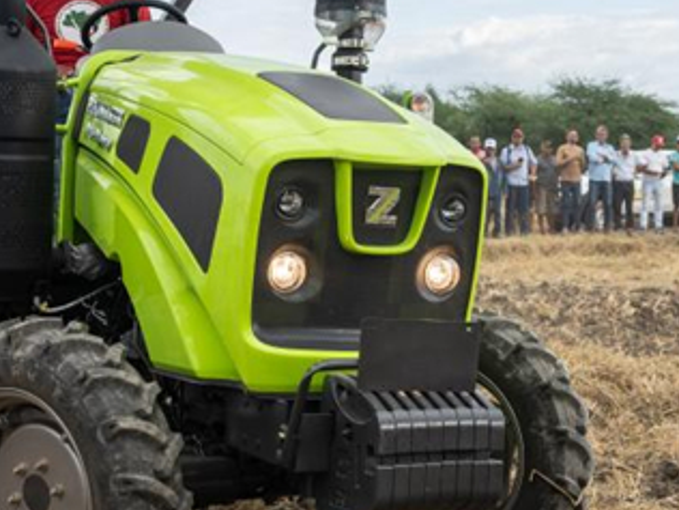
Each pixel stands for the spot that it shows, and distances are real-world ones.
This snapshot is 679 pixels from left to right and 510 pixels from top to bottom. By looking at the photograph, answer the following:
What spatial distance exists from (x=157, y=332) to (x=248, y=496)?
579 mm

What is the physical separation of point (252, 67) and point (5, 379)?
1.27m

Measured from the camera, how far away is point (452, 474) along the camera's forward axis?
450 centimetres

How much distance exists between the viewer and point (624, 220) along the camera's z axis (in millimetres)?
27824

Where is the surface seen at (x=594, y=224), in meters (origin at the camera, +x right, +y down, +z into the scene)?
(4.24, -0.50, 26.84)

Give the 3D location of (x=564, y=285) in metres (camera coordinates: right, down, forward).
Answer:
(2.35, 0.31, 16.94)

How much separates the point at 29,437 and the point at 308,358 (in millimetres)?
872

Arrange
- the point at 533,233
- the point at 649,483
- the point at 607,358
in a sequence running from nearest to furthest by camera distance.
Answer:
the point at 649,483 → the point at 607,358 → the point at 533,233

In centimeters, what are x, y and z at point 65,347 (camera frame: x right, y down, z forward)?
(-76, 25, 454)

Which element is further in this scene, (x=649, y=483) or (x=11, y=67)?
(x=649, y=483)

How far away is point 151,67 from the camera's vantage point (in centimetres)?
525

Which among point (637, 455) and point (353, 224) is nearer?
point (353, 224)

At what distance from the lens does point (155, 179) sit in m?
4.81

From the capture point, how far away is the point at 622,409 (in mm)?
8619

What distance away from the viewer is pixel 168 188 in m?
4.77

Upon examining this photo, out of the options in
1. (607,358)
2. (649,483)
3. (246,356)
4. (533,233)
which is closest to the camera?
(246,356)

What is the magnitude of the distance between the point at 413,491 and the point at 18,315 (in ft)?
5.37

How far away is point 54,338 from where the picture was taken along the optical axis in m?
4.58

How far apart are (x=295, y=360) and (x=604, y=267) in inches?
617

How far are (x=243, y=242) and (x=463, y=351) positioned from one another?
71cm

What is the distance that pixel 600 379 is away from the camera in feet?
30.5

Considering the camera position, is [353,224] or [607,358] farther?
[607,358]

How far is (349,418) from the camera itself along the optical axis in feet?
14.5
